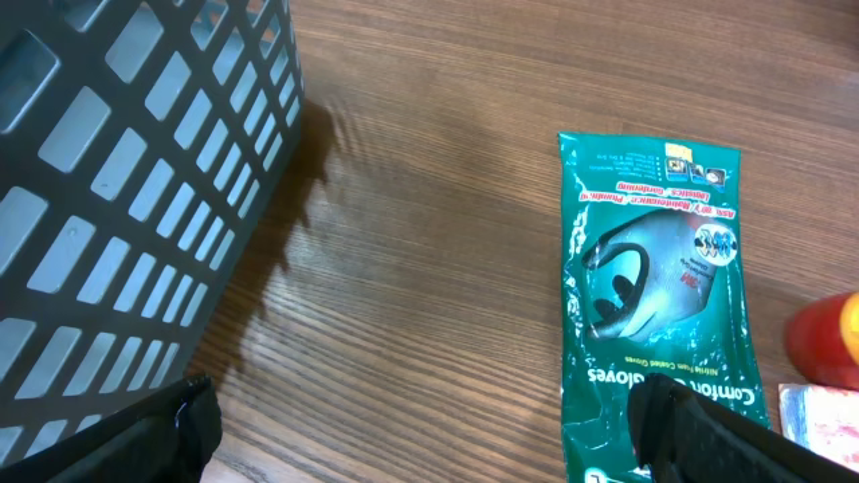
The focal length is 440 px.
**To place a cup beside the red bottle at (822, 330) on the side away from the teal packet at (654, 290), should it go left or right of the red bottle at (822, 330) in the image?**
Right.

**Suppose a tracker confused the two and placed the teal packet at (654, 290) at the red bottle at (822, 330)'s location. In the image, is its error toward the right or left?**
Right.

